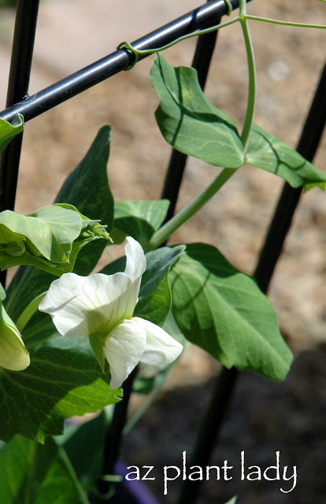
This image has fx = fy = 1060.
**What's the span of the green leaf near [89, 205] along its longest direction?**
72mm

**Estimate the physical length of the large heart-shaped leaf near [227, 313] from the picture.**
55mm

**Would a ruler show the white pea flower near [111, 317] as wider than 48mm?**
no

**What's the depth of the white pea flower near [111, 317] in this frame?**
300mm

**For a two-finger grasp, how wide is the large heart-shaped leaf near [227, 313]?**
29mm

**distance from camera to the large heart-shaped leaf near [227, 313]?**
370mm

